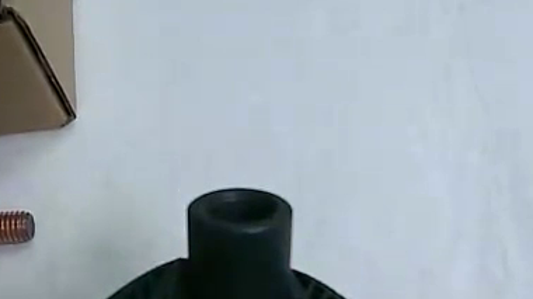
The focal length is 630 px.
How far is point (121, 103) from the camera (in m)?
0.204
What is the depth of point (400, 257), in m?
0.178
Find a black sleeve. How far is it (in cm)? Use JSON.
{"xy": [237, 257], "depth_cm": 11.1}
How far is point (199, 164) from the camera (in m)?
0.194
